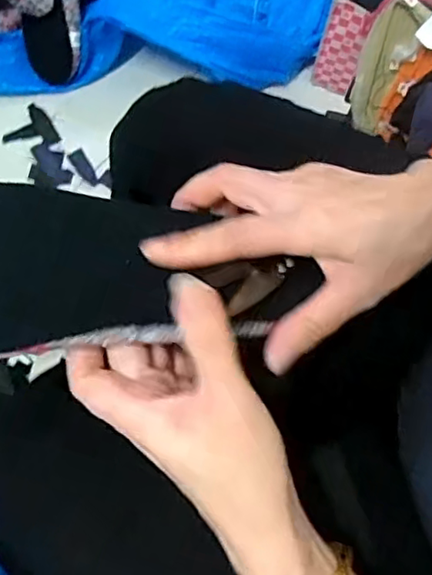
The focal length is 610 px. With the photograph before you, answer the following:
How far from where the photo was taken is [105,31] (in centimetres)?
88.1

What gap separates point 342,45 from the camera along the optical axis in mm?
819

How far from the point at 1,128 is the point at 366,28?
56.8cm

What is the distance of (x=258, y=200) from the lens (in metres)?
0.312

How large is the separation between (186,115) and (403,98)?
223 millimetres

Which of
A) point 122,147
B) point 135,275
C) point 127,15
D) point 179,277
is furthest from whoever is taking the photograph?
point 127,15

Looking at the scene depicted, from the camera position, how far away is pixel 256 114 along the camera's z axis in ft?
1.377

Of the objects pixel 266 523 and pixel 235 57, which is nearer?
pixel 266 523

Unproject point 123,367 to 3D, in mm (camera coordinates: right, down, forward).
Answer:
(-46, 39, 315)

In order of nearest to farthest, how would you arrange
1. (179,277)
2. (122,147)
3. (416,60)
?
1. (179,277)
2. (122,147)
3. (416,60)

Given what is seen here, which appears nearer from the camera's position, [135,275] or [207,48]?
[135,275]

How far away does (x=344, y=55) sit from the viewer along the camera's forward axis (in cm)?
84.0

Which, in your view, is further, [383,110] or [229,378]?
[383,110]

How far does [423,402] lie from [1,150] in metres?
0.745

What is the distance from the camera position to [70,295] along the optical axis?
0.951 ft

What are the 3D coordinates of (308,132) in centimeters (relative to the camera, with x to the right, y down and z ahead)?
(6.7, -11.2, 42.6)

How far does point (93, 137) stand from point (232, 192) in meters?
0.702

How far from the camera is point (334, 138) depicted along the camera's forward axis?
1.411 ft

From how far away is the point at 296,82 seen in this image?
974 mm

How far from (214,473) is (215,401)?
32mm

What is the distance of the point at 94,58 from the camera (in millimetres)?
918

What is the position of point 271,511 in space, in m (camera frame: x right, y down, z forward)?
(0.025, 0.096, 0.282)

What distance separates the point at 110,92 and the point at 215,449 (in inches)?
31.07
